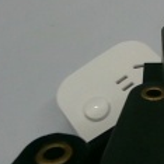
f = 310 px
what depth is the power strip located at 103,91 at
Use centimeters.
It's 18.3 centimeters away.

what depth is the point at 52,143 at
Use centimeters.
It's 6.8 centimeters away.

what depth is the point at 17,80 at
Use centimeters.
It's 24.5 centimeters away.

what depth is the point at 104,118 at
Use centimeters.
It's 17.5 centimeters away.

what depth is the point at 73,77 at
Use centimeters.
It's 19.4 centimeters away.

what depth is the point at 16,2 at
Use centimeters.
It's 29.4 centimeters away.

